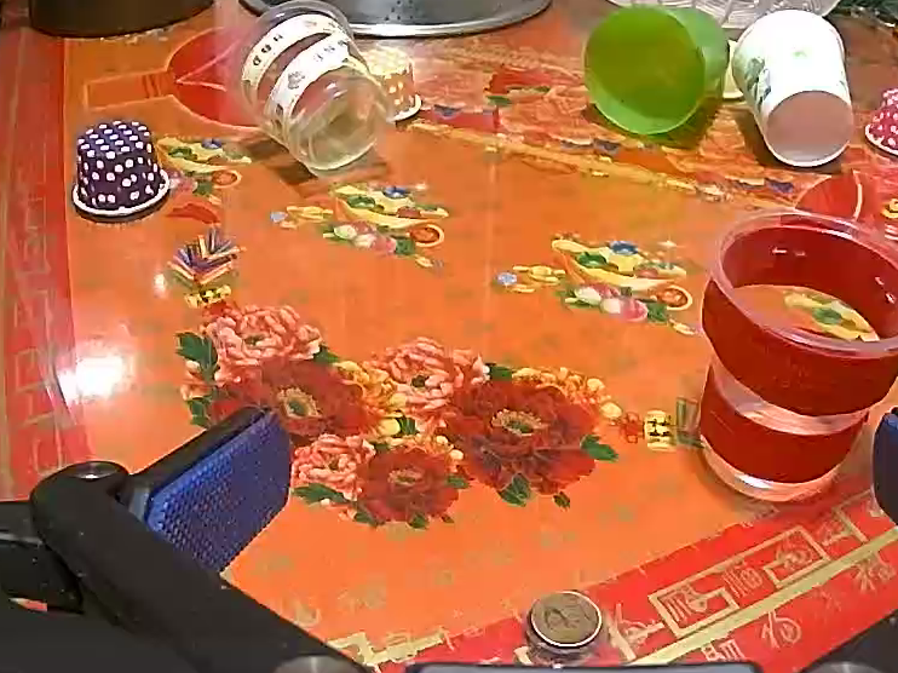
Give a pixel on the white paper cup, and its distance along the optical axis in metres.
(795,102), 0.474m

